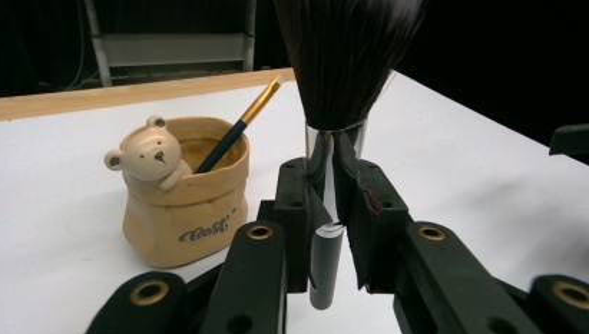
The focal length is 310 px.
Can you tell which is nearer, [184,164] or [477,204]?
[184,164]

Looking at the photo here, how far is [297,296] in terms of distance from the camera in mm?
207

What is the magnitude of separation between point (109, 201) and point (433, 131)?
39.7 cm

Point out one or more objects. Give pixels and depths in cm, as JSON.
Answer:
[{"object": "thin pencil-like brush", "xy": [237, 128], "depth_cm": 20.6}, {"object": "makeup brush", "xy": [336, 105], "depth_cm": 7.4}]

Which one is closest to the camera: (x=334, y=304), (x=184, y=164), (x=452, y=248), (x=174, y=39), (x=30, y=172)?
(x=452, y=248)

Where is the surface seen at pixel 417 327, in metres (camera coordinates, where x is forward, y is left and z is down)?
(0.066, -0.026, 0.034)

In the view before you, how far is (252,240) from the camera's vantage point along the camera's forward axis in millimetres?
68

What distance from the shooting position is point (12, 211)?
228 millimetres

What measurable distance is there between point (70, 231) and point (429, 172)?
34.0 cm

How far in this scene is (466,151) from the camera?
0.403 m

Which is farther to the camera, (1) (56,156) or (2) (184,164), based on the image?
(1) (56,156)

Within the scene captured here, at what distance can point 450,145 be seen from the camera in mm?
408

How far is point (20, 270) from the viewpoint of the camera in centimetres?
19.4

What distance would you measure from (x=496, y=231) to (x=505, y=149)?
18.7cm

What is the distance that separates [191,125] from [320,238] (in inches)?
6.29

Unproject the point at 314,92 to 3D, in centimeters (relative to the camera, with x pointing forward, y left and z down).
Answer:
(7.3, -0.5, -1.8)

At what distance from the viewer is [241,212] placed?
22.0 centimetres

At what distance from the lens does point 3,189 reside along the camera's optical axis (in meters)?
0.243
